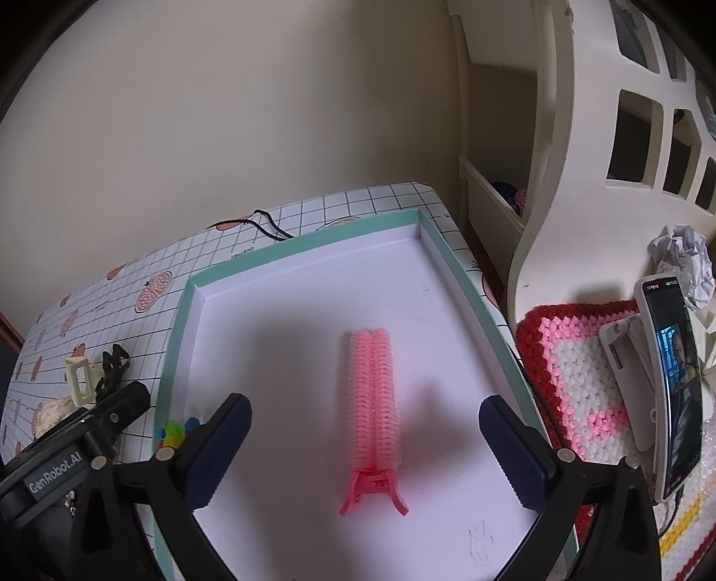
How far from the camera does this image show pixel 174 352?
18.5 centimetres

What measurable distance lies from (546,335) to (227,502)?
249 mm

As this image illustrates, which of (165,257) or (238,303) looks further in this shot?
(165,257)

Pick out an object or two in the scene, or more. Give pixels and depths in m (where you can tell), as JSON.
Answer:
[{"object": "pink hair-roller clip", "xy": [375, 402], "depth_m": 0.138}, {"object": "shallow box", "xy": [176, 339], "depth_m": 0.192}, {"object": "black figurine", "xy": [112, 370]}, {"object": "stand", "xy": [628, 380]}, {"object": "crocheted mat", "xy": [581, 370], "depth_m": 0.155}, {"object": "multicoloured block toy", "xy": [172, 435], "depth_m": 0.126}]

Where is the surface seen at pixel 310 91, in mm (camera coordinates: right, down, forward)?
(-72, -306, 279)

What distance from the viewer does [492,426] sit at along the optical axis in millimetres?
90

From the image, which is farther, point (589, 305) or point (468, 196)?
point (468, 196)

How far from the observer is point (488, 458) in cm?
12.8

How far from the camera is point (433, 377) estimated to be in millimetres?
164

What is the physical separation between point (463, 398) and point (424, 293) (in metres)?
0.09

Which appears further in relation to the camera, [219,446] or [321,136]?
[321,136]

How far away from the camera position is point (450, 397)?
0.15 meters

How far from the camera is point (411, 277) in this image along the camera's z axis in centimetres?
21.6

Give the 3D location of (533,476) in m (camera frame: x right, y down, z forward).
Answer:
(0.050, 0.047, 0.059)

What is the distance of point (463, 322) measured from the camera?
182 mm

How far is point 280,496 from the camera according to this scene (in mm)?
131

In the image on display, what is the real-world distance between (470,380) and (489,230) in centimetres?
25.1

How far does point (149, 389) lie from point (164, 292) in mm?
136
